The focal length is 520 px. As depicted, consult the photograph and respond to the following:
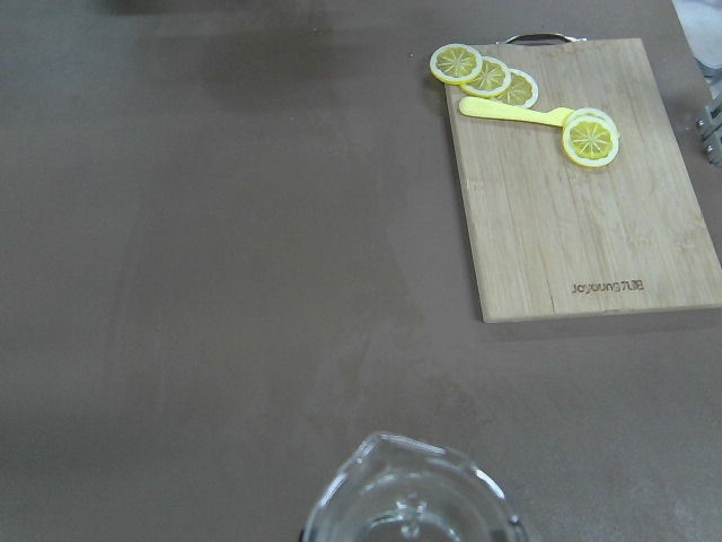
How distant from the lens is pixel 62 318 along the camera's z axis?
1.613 ft

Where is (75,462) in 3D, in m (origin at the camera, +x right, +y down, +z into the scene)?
(-0.246, 0.166, 0.446)

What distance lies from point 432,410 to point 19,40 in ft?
2.065

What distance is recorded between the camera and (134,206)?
537 mm

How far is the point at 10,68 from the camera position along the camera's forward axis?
59.6 cm

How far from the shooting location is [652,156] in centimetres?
55.7

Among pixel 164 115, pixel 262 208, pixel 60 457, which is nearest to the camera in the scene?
pixel 60 457

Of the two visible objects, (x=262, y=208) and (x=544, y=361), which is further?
(x=262, y=208)

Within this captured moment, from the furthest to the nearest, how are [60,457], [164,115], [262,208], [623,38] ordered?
[623,38], [164,115], [262,208], [60,457]

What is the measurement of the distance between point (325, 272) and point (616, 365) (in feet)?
0.951

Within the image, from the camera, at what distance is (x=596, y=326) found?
0.503 m

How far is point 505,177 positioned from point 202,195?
31.7cm

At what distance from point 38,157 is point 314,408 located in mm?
397

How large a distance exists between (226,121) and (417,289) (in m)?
0.283

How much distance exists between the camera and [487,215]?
0.527 meters

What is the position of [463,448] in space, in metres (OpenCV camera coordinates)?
(0.089, 0.158, 0.459)

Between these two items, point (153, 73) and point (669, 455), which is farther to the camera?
point (153, 73)

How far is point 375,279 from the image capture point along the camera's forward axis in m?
0.516

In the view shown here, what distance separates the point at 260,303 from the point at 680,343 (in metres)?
0.406

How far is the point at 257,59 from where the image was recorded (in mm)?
611

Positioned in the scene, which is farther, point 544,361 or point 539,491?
point 544,361

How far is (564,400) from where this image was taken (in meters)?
0.477

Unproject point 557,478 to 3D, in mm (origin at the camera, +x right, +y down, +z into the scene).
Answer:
(170, 181, 452)
